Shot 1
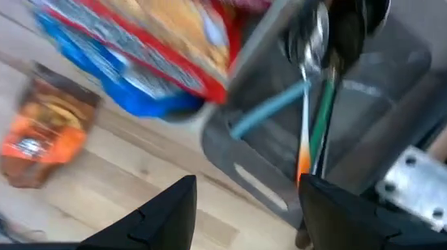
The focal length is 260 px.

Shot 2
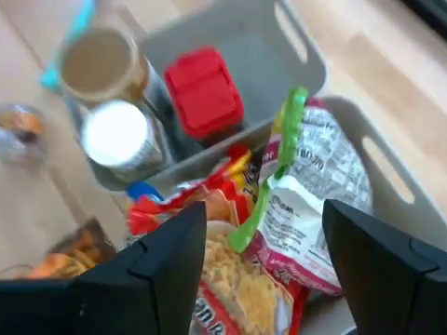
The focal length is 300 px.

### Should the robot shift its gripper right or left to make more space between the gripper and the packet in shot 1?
Right

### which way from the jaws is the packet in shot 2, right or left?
Right

